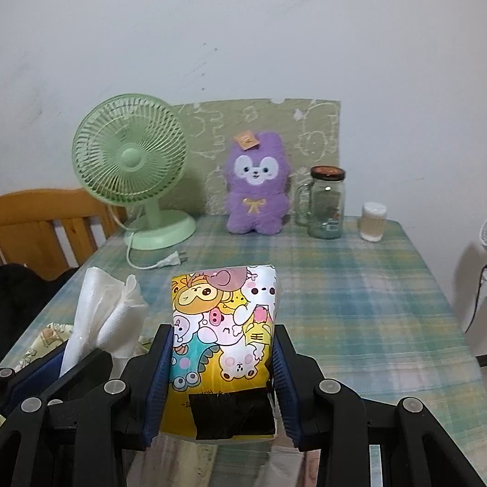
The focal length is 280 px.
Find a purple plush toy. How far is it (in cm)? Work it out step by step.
Location: (255, 172)
Endpoints: (227, 183), (285, 183)
Size in pixels = 285 - 227 = 58 px
Real size ≈ 12.1 cm
Distance = focal length * real size / size in pixels = 280 * 12.1 / 58 = 58.4 cm
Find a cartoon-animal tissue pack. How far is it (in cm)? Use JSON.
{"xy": [224, 311], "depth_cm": 11.2}
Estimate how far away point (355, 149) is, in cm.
55.3
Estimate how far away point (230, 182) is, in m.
0.585
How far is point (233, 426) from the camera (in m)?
0.087
